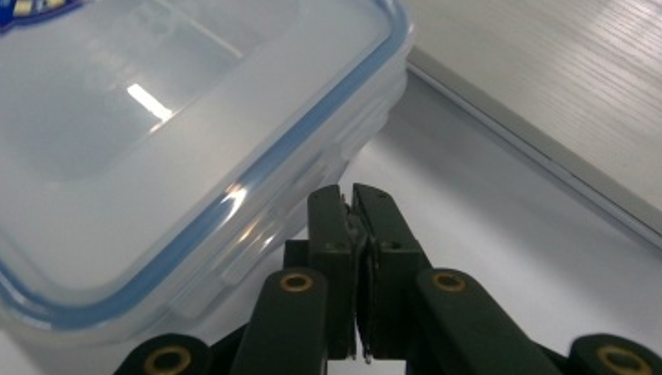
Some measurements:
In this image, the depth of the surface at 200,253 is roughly 0.118 m.
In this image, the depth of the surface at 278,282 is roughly 0.071 m.
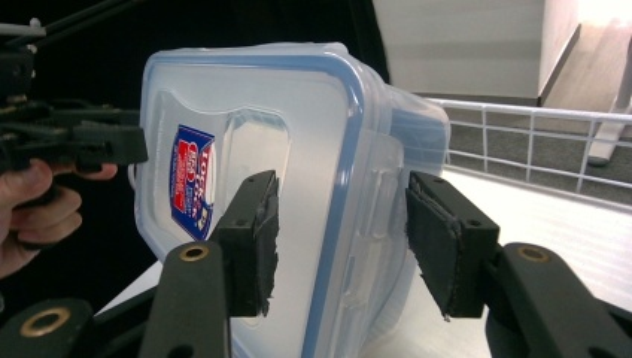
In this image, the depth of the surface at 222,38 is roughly 1.231 m.
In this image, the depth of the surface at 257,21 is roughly 1.327 m.
